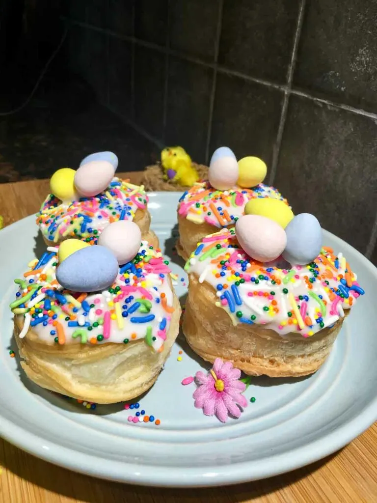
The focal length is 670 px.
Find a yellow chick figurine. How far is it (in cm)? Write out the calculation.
Position in the image: (178, 166)
Endpoints: (165, 148), (192, 184)
Span in the image = sqrt((192 - 165)^2 + (184 - 148)^2) = 45 px
Real span ≈ 3.0 cm
Distance from the camera = focal length * real span / span in the image = 670 * 3.0 / 45 = 44.7 cm
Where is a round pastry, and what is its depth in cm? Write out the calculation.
Position in the image: (267, 301)
Endpoints: (187, 302), (363, 292)
Span in the image = sqrt((363 - 187)^2 + (302 - 292)^2) = 176 px
Real span ≈ 7.3 cm
Distance from the camera = focal length * real span / span in the image = 670 * 7.3 / 176 = 27.8 cm
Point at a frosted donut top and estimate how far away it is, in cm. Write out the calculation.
Position in the image: (275, 287)
Endpoints: (185, 266), (352, 304)
Span in the image = sqrt((352 - 185)^2 + (304 - 266)^2) = 171 px
Real span ≈ 7.0 cm
Distance from the camera = focal length * real span / span in the image = 670 * 7.0 / 171 = 27.4 cm
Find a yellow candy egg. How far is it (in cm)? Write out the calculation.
Position in the image: (270, 210)
Endpoints: (247, 203), (293, 216)
Span in the image = sqrt((293 - 247)^2 + (216 - 203)^2) = 48 px
Real span ≈ 2.1 cm
Distance from the camera = focal length * real span / span in the image = 670 * 2.1 / 48 = 29.3 cm
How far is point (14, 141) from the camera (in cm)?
59.9
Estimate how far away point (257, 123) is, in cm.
42.4
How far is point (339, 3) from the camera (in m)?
0.344
